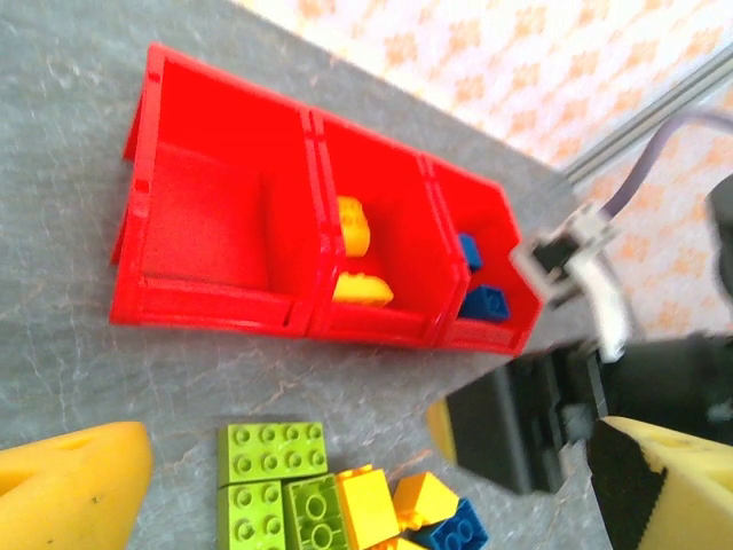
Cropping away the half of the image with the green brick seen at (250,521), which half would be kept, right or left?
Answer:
right
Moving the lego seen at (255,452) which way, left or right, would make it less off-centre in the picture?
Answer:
right
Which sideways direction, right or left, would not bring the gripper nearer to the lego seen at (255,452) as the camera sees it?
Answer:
right
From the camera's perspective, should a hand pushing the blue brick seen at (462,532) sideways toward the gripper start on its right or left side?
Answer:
right
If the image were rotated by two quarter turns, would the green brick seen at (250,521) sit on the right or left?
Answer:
right
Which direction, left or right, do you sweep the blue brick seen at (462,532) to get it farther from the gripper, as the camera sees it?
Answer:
right
